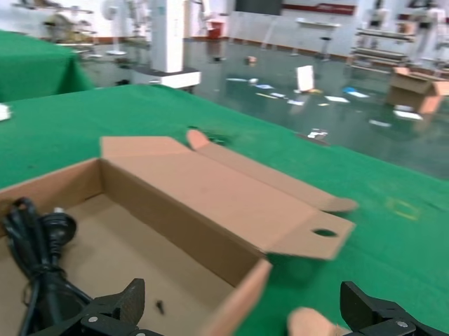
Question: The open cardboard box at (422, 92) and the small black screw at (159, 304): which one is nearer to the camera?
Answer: small black screw

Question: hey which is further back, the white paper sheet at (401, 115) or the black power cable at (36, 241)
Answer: white paper sheet

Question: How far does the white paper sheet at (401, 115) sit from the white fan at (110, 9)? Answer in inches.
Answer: 196.6

